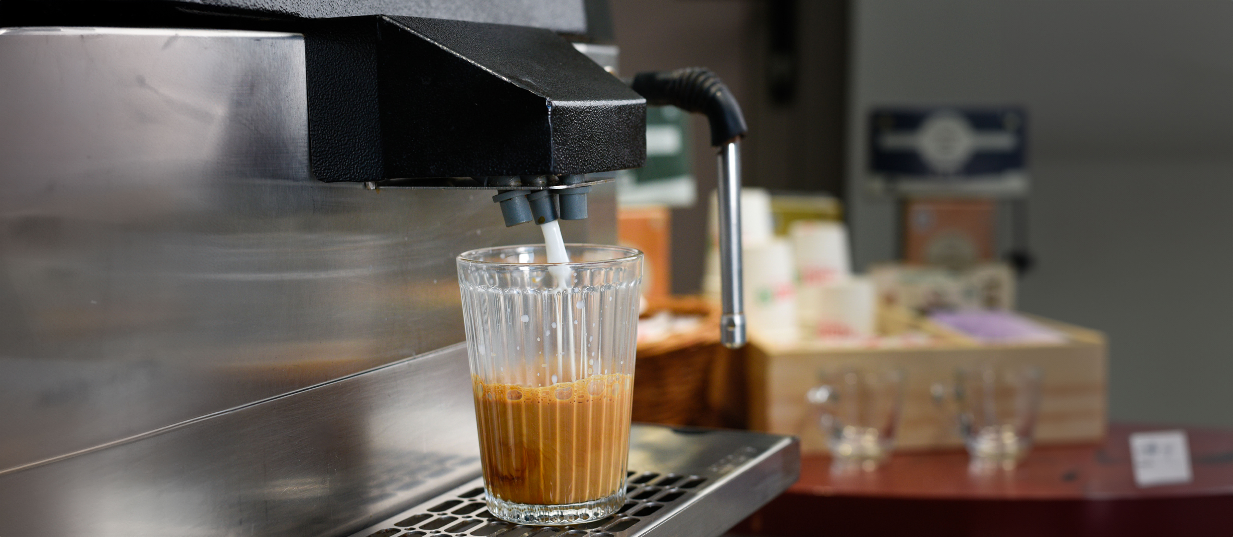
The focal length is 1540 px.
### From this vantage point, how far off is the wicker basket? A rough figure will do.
about 122 cm

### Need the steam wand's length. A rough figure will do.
about 15 cm

